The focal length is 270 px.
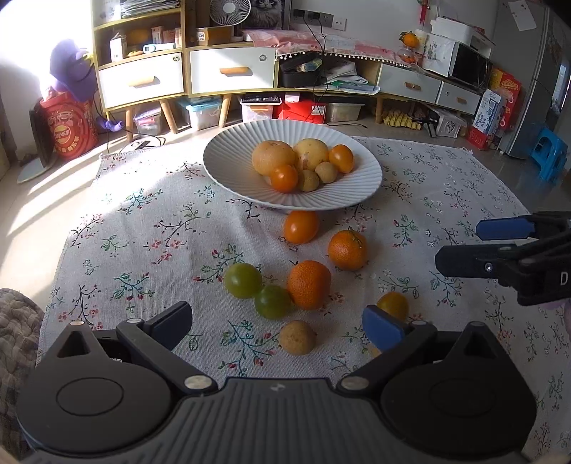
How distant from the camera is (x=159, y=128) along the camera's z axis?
3.455 feet

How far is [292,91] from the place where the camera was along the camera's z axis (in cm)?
105.6

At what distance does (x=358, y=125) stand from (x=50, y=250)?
1474 millimetres

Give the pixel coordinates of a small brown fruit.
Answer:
(297,337)

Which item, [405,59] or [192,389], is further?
[405,59]

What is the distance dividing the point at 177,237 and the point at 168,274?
0.043 m

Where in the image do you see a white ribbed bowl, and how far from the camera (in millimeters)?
(228, 171), 282 millimeters

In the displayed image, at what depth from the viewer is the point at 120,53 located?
71.2 centimetres

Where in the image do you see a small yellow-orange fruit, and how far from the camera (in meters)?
[392,305], 0.189 meters

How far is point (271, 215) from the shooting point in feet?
0.888

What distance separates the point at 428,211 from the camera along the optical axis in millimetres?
309

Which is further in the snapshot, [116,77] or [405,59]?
[405,59]

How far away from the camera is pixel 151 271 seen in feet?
0.700

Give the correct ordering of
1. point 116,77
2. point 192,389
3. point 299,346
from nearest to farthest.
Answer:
point 192,389
point 299,346
point 116,77

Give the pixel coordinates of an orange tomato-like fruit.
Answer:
(300, 226)

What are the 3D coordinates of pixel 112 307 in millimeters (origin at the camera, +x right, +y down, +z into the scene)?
(-134, 51, 182)

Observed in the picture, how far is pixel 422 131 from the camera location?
1368 millimetres

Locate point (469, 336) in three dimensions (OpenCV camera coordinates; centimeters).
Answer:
(6.6, 3.2, 7.0)

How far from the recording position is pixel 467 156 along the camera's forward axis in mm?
471

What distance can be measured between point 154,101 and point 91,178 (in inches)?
17.33

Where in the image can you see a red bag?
(67,124)

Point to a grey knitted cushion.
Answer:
(14, 321)

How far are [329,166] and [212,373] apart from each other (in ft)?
0.787
